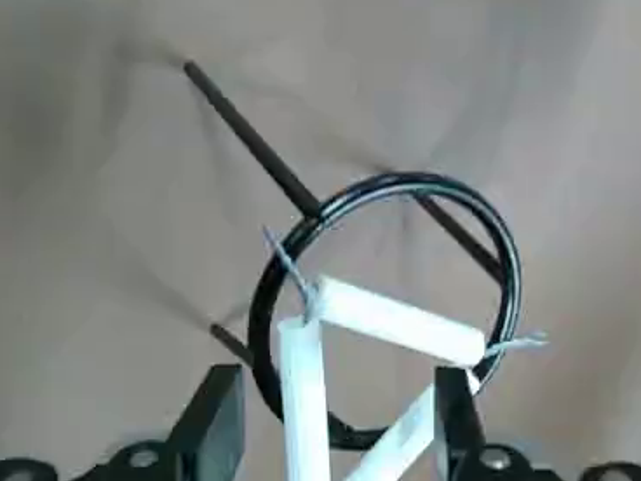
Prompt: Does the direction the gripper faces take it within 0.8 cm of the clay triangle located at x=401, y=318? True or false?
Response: false

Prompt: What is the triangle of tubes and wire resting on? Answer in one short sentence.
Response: It is resting on the black ring with legs.

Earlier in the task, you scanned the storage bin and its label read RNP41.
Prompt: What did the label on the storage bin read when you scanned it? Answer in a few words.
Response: RNP41

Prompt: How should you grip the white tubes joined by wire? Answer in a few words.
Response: Gently, by one tube

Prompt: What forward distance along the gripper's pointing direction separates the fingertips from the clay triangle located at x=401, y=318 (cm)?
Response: About 1.5 cm along the axis.

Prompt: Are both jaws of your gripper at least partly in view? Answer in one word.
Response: Yes

